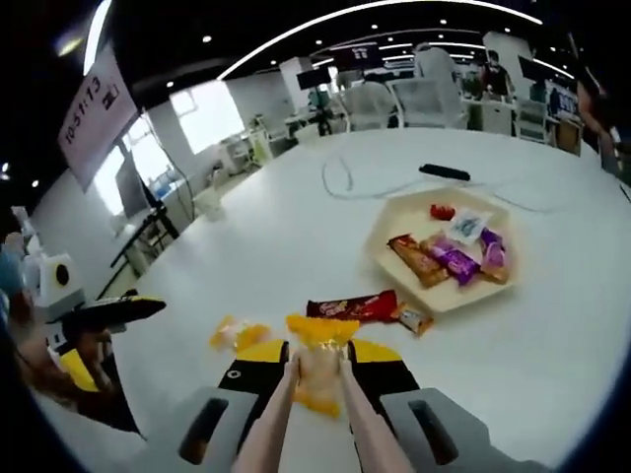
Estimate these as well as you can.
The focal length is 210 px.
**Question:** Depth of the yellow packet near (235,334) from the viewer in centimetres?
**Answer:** 20.6 cm

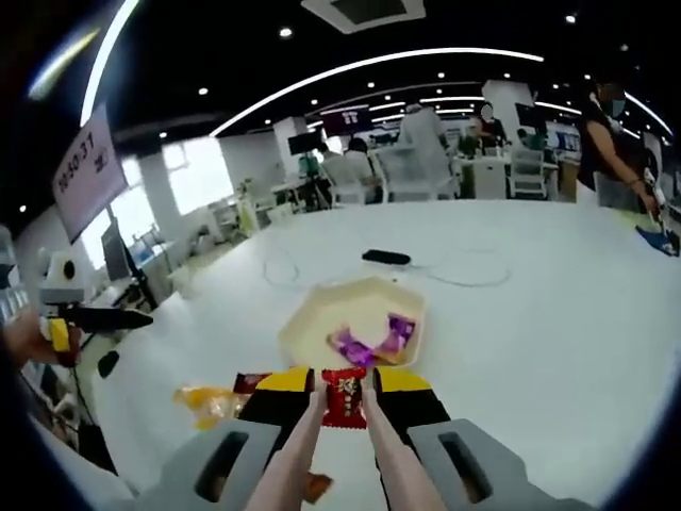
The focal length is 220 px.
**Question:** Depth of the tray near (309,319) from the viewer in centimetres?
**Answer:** 35.8 cm

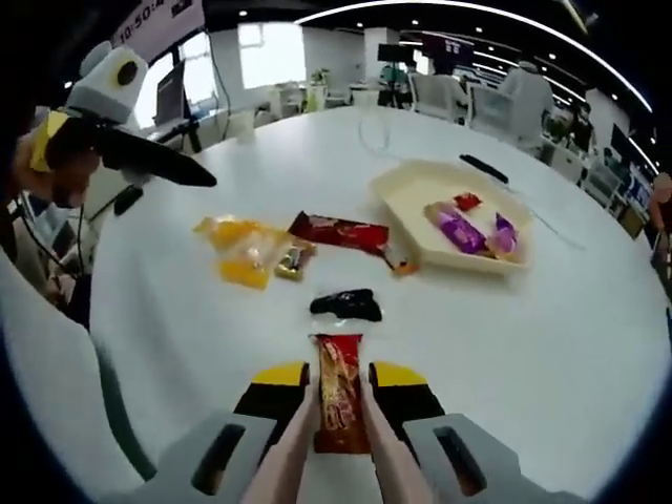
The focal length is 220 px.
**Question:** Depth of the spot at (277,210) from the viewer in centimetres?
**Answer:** 26.3 cm

